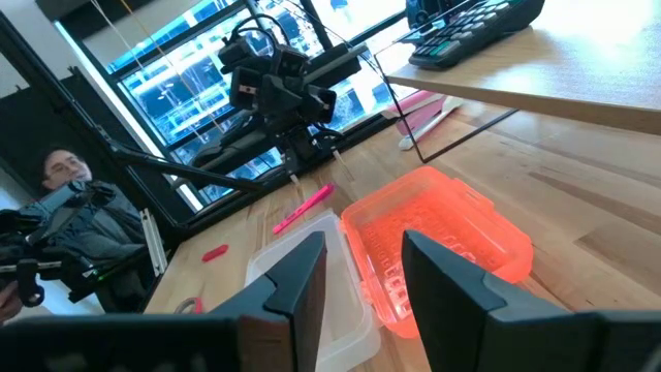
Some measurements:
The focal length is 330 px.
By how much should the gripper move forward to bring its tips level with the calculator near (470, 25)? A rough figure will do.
Close to 0.29 meters.
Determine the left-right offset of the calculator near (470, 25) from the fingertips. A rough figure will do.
From here, 0.13 meters right.
